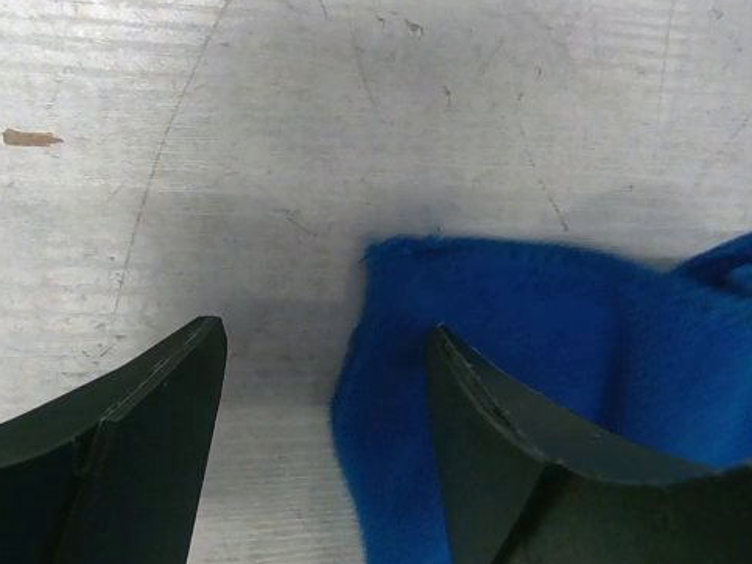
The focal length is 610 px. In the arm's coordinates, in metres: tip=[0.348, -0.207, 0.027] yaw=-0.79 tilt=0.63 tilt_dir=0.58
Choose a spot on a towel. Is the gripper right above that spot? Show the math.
Towel: at (707, 360)
Going straight down, the gripper lands at: (317, 320)
Gap right in the picture ≈ 0.104 m
Gap up in the picture ≈ -0.012 m
Picture right, in the arm's axes = (cos(yaw), sin(yaw)) = (cos(-0.79), sin(-0.79)) = (0.704, -0.710)
Picture up, in the arm's axes = (-sin(yaw), cos(yaw)) = (0.710, 0.704)
Move = gap right * picture right + gap up * picture up = 0.104 * (0.704, -0.710) + (-0.012) * (0.710, 0.704) = (0.065, -0.082) m
Target = tip + move = (0.348, -0.207) + (0.065, -0.082) = (0.413, -0.289) m
Length of the move = sqrt(0.065^2 + (-0.082)^2) = 0.105 m
Lined up (within 0.02 m)? 0.105 >= 0.02, so no
